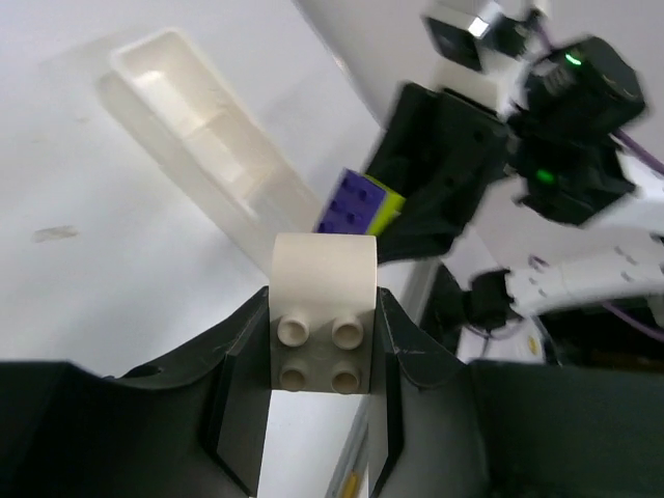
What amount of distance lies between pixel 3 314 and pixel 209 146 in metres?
0.251

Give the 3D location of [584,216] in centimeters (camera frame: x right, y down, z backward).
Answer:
(21.2, -3.1, -33.9)

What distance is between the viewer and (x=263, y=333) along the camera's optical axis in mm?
116

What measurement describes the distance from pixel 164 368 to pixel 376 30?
0.786 meters

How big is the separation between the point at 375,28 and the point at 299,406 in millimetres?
646

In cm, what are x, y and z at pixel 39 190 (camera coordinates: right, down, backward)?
(-24.1, -5.1, -33.2)

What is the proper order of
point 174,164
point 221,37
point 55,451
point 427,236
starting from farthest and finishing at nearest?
point 221,37 → point 174,164 → point 427,236 → point 55,451

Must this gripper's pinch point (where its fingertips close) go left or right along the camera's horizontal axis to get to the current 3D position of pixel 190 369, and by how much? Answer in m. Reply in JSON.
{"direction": "left", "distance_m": 0.020}

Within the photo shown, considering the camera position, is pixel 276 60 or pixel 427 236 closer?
pixel 427 236

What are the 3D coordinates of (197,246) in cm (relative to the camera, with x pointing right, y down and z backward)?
(-13.8, -0.7, -41.9)

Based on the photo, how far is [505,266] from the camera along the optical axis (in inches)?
37.16

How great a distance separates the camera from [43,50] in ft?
1.190

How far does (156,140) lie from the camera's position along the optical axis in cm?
41.6

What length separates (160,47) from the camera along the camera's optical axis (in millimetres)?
431

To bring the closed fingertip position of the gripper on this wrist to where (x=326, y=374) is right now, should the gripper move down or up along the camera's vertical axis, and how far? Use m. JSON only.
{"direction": "down", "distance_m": 0.020}

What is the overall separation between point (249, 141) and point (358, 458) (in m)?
0.403

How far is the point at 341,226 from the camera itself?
0.868 ft

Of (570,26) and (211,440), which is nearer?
(211,440)

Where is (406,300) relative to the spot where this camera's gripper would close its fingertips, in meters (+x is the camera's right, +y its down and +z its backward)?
(0.124, 0.059, -0.499)

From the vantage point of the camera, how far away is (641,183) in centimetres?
34.8

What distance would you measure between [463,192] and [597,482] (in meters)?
0.249

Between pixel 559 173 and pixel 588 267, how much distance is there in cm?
27.3

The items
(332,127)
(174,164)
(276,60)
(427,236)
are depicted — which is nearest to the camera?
(427,236)

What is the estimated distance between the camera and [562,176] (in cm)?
32.7

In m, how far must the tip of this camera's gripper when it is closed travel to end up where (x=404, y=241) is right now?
0.133

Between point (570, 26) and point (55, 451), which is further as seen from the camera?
point (570, 26)

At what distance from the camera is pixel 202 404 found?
0.221ft
